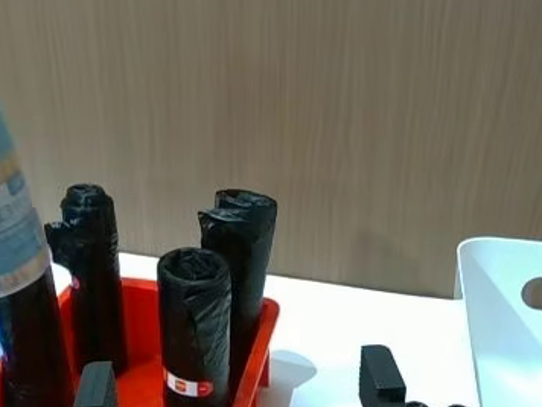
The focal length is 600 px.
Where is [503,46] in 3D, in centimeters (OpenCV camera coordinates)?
(19.6, -13.4, 52.0)

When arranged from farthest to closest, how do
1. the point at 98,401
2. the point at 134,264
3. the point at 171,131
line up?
the point at 134,264
the point at 171,131
the point at 98,401

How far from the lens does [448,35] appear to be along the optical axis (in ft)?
1.728

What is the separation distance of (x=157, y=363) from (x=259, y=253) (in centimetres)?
15.7

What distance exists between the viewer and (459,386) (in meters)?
0.500

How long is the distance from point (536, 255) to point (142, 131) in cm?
39.2

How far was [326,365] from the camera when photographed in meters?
0.525

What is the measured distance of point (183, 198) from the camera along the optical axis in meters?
0.650

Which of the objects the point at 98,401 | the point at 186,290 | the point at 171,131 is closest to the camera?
the point at 98,401

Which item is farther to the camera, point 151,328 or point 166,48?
point 166,48

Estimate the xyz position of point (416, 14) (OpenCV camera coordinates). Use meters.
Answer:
(0.126, -0.164, 0.526)

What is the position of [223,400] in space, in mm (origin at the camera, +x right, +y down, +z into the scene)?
(-29, 119, 366)

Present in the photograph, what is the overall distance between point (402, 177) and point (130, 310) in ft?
0.927

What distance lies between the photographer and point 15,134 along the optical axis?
2.196 feet

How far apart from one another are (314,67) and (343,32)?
0.136ft

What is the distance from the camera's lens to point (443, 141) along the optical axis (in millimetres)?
562

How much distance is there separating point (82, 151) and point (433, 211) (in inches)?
14.84

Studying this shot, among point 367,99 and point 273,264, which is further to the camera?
point 273,264

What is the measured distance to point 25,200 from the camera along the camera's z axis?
0.270 meters

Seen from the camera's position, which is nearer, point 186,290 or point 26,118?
point 186,290

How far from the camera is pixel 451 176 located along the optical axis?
0.574 m

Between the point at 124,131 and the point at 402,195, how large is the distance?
0.297 metres

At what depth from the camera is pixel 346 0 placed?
0.535 metres
